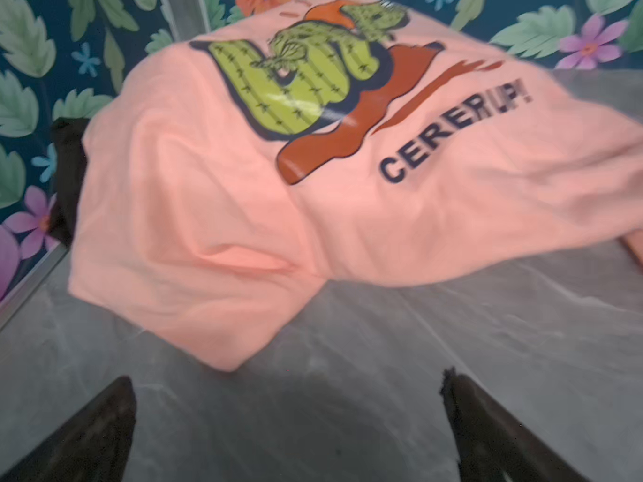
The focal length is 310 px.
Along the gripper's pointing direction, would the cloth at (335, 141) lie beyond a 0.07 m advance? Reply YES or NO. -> YES.
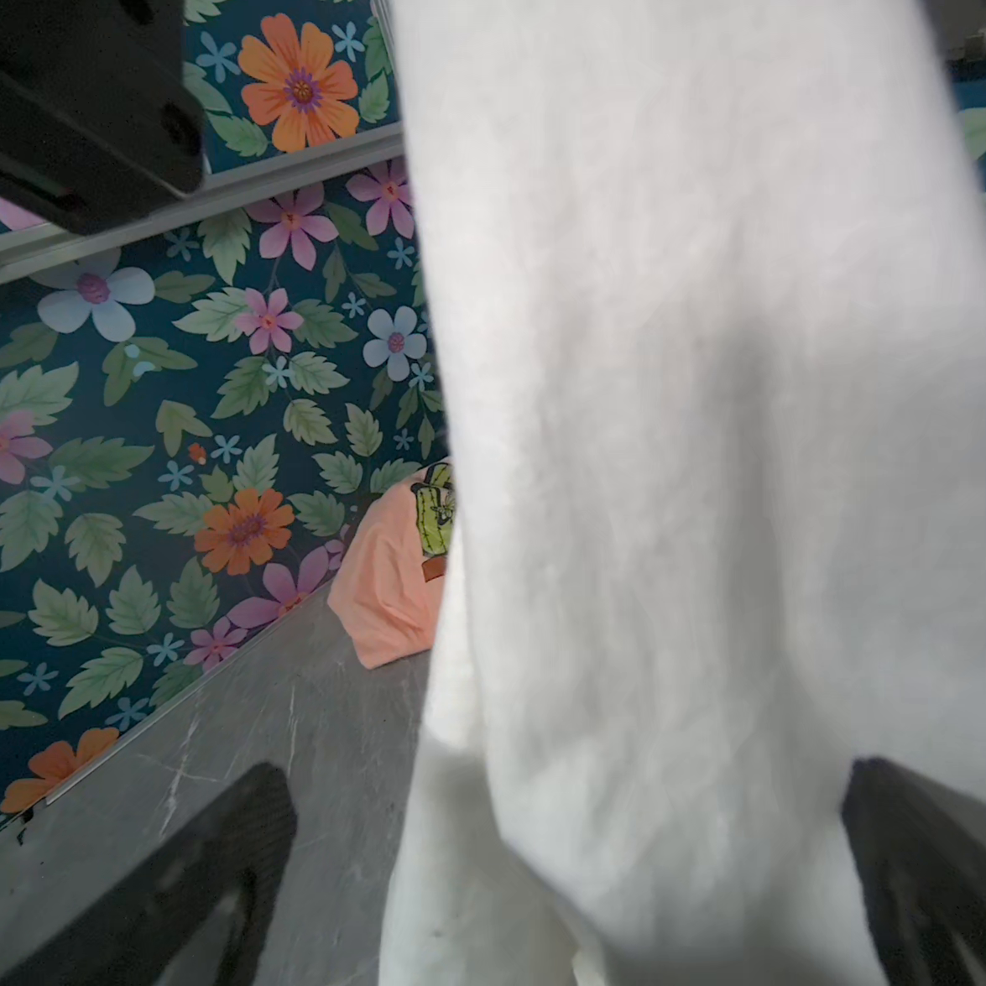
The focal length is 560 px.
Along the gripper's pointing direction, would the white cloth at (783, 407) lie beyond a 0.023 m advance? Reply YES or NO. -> NO.
